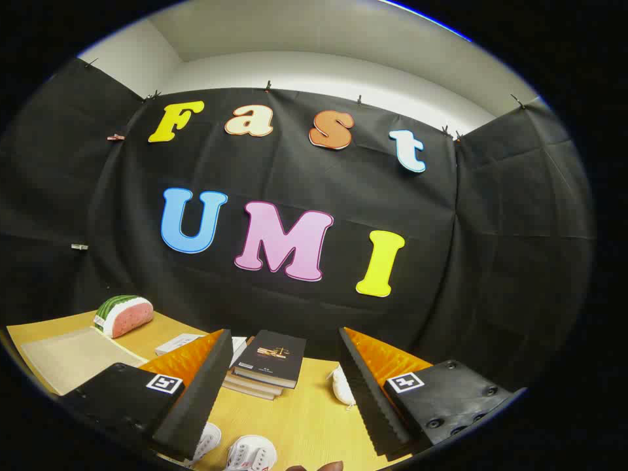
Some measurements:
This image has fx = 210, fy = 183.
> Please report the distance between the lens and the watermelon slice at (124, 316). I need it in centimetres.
43.9 centimetres.
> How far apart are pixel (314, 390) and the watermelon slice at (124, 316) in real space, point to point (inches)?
26.0 inches or so.
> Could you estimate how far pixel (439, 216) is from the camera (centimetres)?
About 90.1 centimetres.
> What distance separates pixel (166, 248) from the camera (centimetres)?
I'd estimate 77.3 centimetres.
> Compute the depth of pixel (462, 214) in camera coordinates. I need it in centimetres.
Somewhere near 89.8 centimetres.
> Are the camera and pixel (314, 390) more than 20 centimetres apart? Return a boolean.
True
